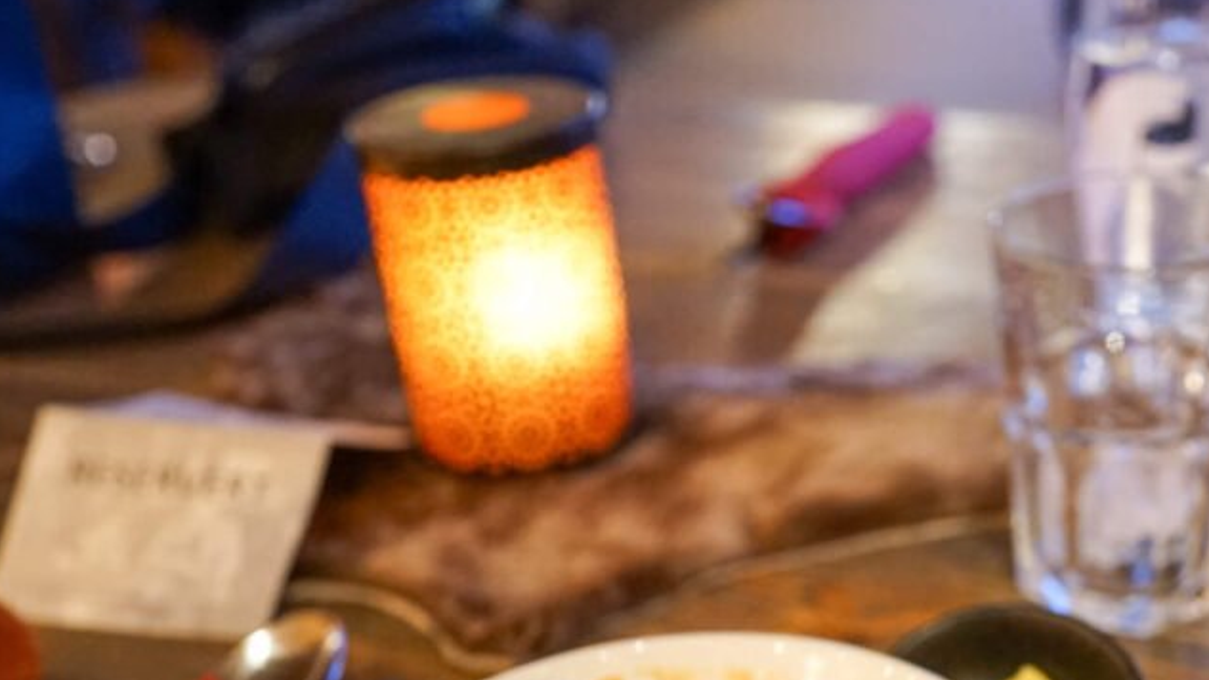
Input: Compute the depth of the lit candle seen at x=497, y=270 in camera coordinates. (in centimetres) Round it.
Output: 68
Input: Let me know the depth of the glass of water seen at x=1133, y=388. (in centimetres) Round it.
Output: 68
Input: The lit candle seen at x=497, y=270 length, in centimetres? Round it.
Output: 10
